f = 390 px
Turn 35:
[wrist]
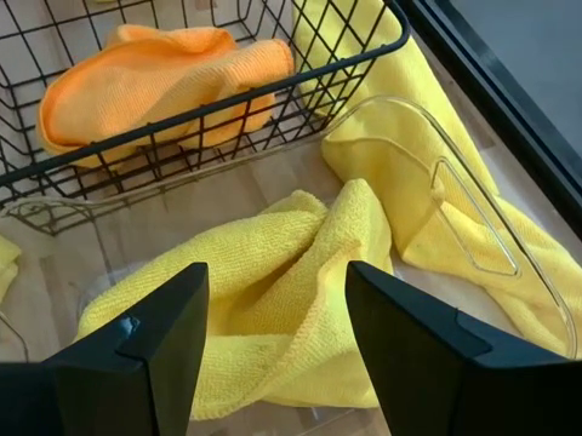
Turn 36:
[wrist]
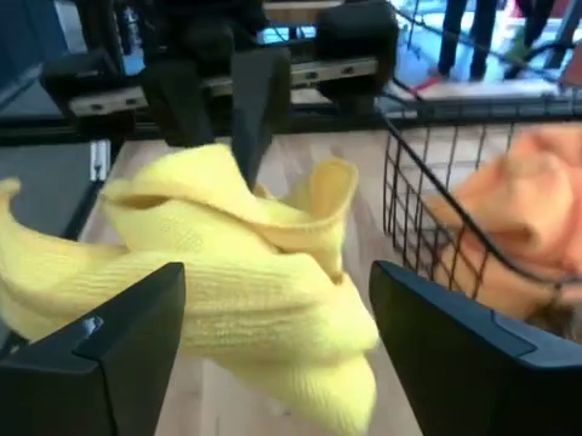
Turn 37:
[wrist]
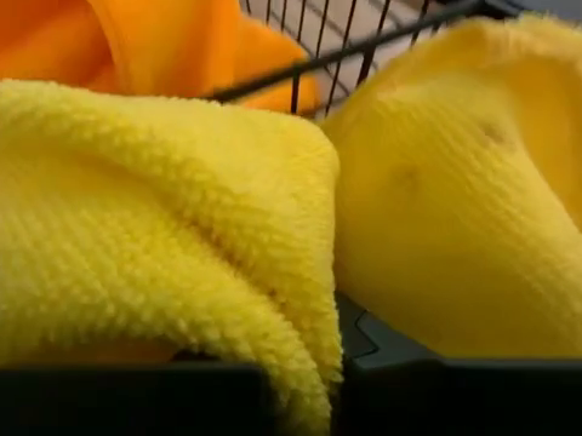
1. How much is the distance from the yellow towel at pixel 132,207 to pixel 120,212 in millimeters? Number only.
2
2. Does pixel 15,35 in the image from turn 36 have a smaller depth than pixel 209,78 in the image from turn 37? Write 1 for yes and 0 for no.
0
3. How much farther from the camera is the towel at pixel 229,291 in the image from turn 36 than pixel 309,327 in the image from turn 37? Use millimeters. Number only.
57
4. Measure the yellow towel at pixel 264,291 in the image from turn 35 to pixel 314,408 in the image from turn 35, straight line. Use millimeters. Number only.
101
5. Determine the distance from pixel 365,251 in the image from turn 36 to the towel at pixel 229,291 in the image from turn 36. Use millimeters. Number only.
292
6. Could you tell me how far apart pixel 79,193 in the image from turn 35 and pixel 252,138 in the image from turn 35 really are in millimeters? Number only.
147
